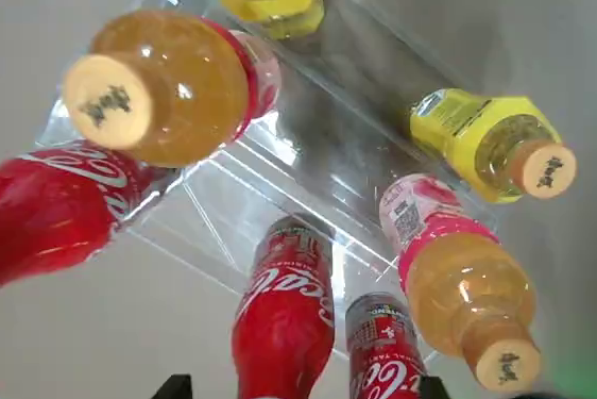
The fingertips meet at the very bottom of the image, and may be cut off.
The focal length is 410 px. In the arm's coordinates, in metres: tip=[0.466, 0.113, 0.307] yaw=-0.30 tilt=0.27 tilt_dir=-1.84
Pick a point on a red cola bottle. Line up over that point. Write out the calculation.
Red cola bottle: at (284, 334)
Spot straight below the gripper: (312, 330)
Offset right in the picture ≈ -0.013 m
Offset up in the picture ≈ 0.001 m
Picture right, in the arm's axes = (cos(yaw), sin(yaw)) = (cos(-0.30), sin(-0.30)) = (0.955, -0.296)
Picture up, in the arm's axes = (-sin(yaw), cos(yaw)) = (0.296, 0.955)
Move = offset right · picture right + offset up · picture up = -0.013 · (0.955, -0.296) + 0.001 · (0.296, 0.955) = (-0.012, 0.005) m
New position = tip + move = (0.466, 0.113) + (-0.012, 0.005) = (0.454, 0.118) m
Distance to move = √((-0.012)² + 0.005²) = 0.013 m
Lined up to begin with (within 0.02 m)? 0.013 < 0.02, so yes
